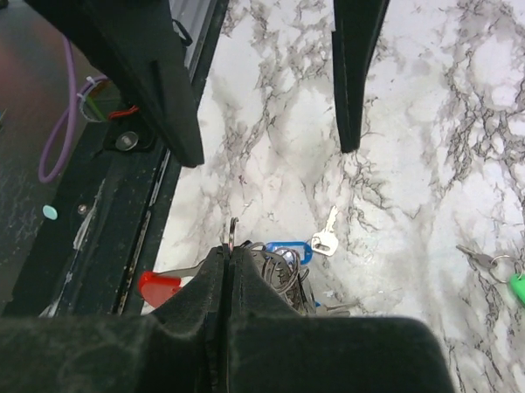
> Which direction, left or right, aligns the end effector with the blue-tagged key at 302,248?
right
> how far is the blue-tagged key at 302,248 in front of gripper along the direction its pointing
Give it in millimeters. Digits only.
103
